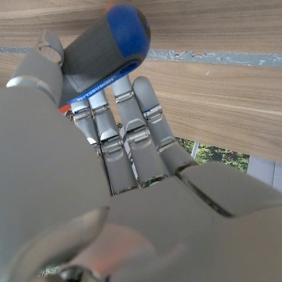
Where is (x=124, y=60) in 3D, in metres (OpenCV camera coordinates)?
(-0.011, -0.044, 0.104)

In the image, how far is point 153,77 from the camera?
0.342 m

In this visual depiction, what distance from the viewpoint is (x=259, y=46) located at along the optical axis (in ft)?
0.813

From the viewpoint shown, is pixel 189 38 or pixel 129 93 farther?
pixel 189 38

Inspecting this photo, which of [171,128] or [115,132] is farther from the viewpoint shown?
[171,128]

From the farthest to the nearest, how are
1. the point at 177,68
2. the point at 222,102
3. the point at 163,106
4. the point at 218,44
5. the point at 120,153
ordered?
the point at 163,106 → the point at 222,102 → the point at 177,68 → the point at 218,44 → the point at 120,153

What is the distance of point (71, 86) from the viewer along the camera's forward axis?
111 mm

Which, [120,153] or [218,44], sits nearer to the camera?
[120,153]

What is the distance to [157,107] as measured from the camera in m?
0.134

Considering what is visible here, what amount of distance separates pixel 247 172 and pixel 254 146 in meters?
0.063

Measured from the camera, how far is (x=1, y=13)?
29.8cm

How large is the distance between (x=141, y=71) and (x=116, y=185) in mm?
265

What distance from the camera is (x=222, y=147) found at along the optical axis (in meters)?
0.492

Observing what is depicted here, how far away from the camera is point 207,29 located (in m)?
0.243

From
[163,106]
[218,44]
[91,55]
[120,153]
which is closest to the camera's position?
[91,55]

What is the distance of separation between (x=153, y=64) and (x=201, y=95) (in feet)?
0.330

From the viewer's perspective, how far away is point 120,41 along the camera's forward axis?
9.9 centimetres

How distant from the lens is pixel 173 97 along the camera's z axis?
376 millimetres

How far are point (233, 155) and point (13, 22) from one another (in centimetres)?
57.0

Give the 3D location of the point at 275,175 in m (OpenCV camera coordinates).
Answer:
(0.290, 0.071, 0.468)

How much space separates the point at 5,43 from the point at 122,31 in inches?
18.24

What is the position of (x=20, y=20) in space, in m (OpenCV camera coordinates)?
(-0.235, -0.218, 0.303)

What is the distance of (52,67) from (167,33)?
0.701 ft
